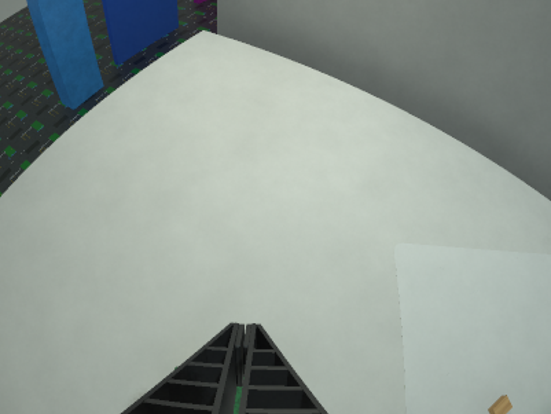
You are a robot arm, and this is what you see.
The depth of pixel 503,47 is 17.6 inches.
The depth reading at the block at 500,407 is 11.8 inches.
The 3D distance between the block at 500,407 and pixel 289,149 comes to 18.7 inches.
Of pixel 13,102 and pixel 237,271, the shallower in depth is pixel 237,271.
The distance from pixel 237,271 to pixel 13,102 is 95.3 inches.
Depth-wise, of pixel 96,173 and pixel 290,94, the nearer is pixel 96,173.
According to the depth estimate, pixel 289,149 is 19.7 inches from the camera.
